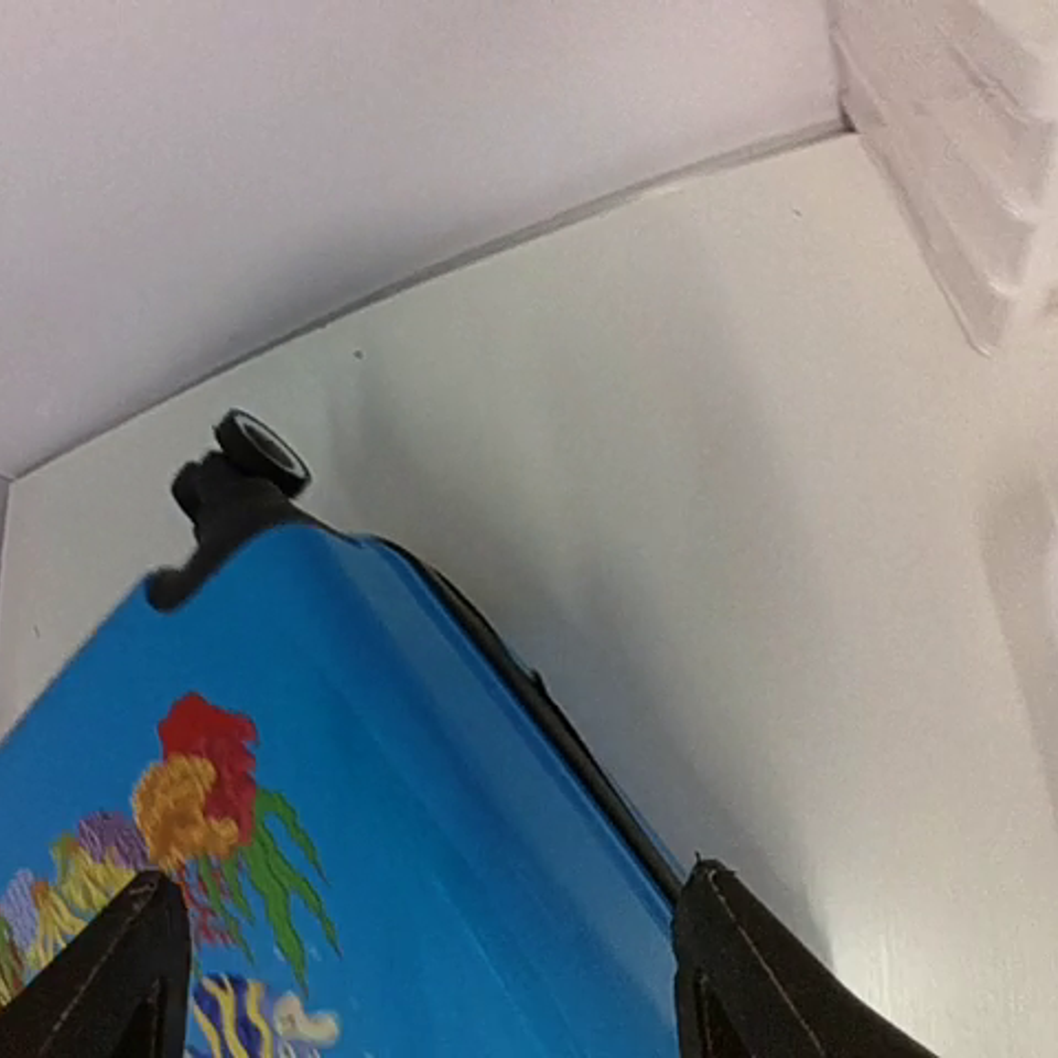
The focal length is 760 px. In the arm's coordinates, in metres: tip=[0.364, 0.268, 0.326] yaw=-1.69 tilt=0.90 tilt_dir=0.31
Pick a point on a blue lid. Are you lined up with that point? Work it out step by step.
Blue lid: at (362, 794)
Where the gripper would land if lowered straight down: (722, 797)
Error right in the image ≈ -0.086 m
Error up in the image ≈ 0.015 m
Image right, in the arm's axes = (cos(yaw), sin(yaw)) = (cos(-1.69), sin(-1.69)) = (-0.119, -0.993)
Image up, in the arm's axes = (-sin(yaw), cos(yaw)) = (0.993, -0.119)
Move = error right × image right + error up × image up = -0.086 × (-0.119, -0.993) + 0.015 × (0.993, -0.119) = (0.025, 0.084) m
New position = tip + move = (0.364, 0.268) + (0.025, 0.084) = (0.389, 0.352) m
Distance to move = √(0.025² + 0.084²) = 0.088 m
Lined up (within 0.02 m)? 0.088 ≥ 0.02, so no
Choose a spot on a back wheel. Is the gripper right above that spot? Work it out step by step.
Back wheel: at (256, 452)
Where the gripper would land if lowered straight down: (722, 797)
Error right in the image ≈ -0.170 m
Error up in the image ≈ 0.169 m
Image right, in the arm's axes = (cos(yaw), sin(yaw)) = (cos(-1.69), sin(-1.69)) = (-0.119, -0.993)
Image up, in the arm's axes = (-sin(yaw), cos(yaw)) = (0.993, -0.119)
Move = error right × image right + error up × image up = -0.170 × (-0.119, -0.993) + 0.169 × (0.993, -0.119) = (0.188, 0.149) m
New position = tip + move = (0.364, 0.268) + (0.188, 0.149) = (0.552, 0.417) m
Distance to move = √(0.188² + 0.149²) = 0.240 m
Lined up (within 0.02 m)? 0.240 ≥ 0.02, so no
